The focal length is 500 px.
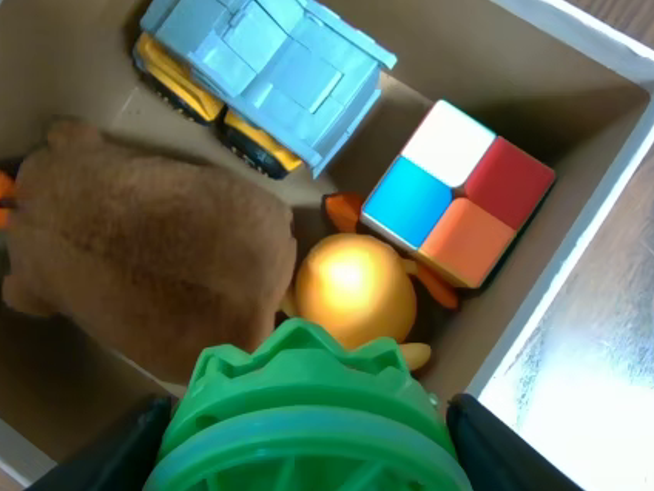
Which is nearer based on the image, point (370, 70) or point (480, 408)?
point (480, 408)

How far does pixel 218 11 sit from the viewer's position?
162 millimetres

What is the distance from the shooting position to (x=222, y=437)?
0.066m

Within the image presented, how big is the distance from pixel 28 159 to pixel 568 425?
0.244 m

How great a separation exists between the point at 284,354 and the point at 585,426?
7.77 inches

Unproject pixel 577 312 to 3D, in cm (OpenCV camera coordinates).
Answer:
(11.0, 3.0, 22.7)

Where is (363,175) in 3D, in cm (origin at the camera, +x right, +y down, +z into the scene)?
(1.6, -3.2, 23.0)

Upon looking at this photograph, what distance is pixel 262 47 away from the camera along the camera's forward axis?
16.9 cm

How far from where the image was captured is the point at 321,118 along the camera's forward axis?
6.73 inches

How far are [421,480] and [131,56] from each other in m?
0.220

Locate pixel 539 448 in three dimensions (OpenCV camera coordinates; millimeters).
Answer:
(93, 89, 224)

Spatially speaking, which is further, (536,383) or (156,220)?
(536,383)

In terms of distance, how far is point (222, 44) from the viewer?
0.538 ft

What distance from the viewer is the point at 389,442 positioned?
0.065 meters

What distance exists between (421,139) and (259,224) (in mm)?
64

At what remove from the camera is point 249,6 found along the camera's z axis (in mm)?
164

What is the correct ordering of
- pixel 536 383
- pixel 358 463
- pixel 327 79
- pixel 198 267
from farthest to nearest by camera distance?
pixel 536 383
pixel 327 79
pixel 198 267
pixel 358 463

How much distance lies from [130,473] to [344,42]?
0.482 ft

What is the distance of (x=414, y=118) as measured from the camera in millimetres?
229

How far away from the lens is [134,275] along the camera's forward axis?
14.6cm

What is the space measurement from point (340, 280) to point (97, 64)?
0.137 m

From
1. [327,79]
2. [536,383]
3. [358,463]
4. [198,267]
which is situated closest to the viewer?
[358,463]

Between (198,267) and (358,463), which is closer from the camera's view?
(358,463)
